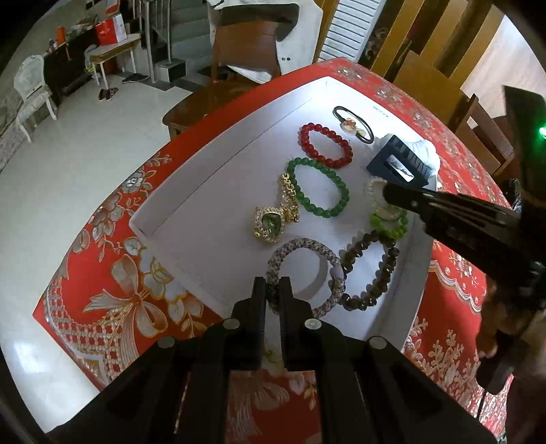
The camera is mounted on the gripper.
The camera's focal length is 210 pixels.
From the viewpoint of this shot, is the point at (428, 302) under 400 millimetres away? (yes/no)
Yes
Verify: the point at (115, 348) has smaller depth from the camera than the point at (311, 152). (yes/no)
Yes
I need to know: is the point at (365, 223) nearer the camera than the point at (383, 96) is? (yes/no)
Yes
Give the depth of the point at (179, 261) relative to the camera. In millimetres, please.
144
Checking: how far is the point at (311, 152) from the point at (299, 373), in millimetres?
202
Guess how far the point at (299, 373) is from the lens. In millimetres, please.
128
